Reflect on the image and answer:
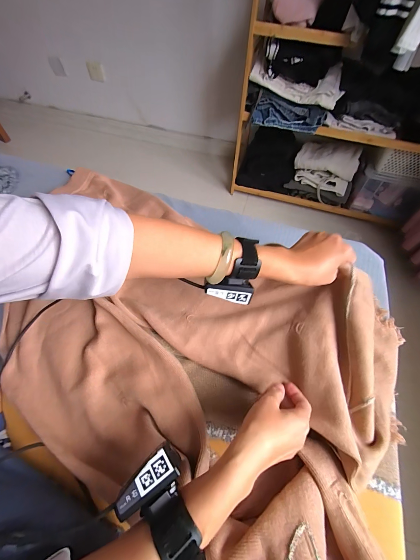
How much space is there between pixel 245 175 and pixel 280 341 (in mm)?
1203

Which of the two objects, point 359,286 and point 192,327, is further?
point 192,327

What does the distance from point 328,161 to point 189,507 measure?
1.39 metres

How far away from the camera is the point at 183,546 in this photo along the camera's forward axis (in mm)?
213

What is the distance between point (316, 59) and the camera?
0.86 m

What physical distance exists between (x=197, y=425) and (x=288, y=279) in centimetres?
24.4

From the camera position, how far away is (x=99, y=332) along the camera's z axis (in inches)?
16.86

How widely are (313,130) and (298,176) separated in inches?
10.63

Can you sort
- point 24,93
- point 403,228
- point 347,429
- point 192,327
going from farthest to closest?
point 24,93
point 403,228
point 192,327
point 347,429

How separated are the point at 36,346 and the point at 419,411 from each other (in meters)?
1.40

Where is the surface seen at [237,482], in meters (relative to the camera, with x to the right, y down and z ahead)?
(0.027, 0.198, 0.241)

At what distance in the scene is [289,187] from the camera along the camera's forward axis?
133.1cm

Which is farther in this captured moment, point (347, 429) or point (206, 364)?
point (206, 364)

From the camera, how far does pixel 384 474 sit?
0.34m

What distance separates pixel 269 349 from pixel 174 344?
15.8 centimetres

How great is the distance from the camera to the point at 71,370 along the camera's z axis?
16.22 inches

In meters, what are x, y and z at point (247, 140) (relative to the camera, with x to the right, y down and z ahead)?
(0.212, -0.783, 1.390)

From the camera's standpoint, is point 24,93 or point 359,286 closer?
point 359,286

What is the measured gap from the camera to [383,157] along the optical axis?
42.98 inches

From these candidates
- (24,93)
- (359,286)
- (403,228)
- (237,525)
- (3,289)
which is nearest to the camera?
(3,289)

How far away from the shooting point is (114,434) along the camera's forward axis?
35.4 cm

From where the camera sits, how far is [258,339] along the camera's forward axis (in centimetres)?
41.9

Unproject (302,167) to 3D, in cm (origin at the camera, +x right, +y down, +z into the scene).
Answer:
(47.3, -57.3, 125.9)
